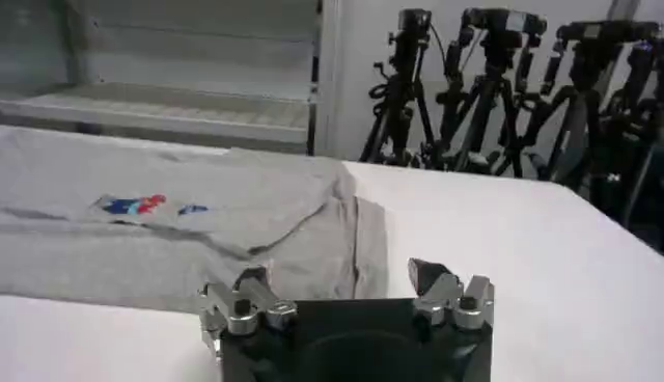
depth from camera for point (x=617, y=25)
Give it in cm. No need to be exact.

89 centimeters

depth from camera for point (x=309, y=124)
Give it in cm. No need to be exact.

83 centimeters

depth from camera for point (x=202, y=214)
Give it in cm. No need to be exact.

37 centimeters

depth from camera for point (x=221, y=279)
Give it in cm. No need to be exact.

28 centimeters

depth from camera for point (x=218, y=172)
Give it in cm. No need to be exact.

49 centimeters

